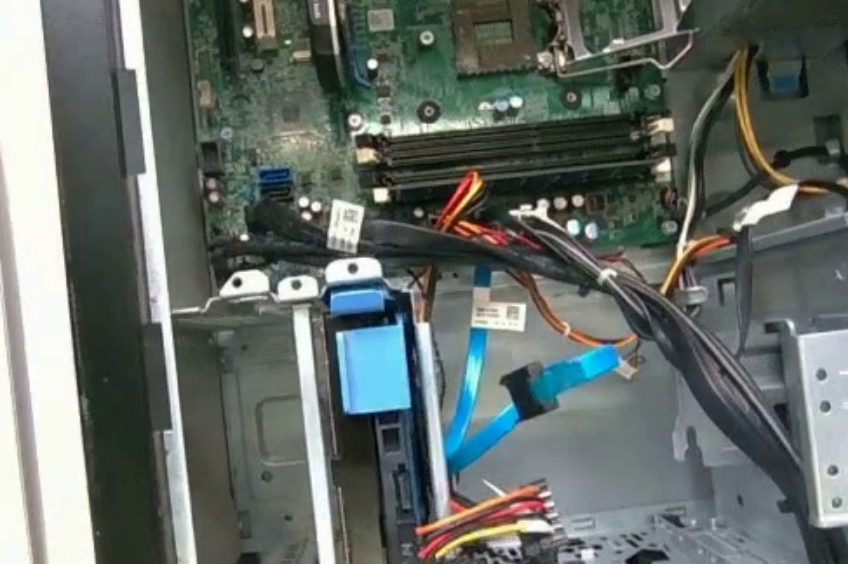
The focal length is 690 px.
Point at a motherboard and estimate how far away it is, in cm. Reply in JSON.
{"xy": [387, 47], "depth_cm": 36.2}
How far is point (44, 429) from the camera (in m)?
0.37
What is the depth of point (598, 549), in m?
0.35
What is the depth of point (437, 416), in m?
0.23
